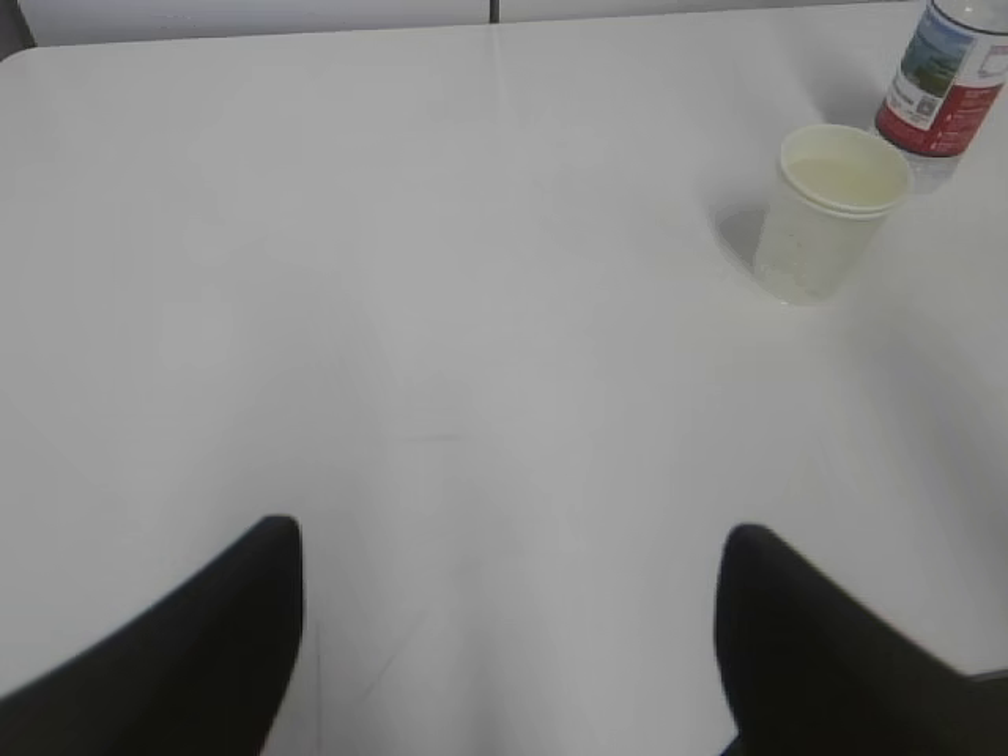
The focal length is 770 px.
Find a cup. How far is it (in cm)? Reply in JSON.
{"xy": [832, 210], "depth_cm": 40.2}
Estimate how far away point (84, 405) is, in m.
0.41
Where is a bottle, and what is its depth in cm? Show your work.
Position in the image: (952, 79)
Endpoints: (901, 61), (993, 103)
Apparent span = sqrt((993 - 901)^2 + (103 - 61)^2) = 101 px
Real span ≈ 5.8 cm
Depth = focal length * real span / apparent span = 770 * 5.8 / 101 = 44.2 cm
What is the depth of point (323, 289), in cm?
46.5
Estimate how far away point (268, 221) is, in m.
0.50
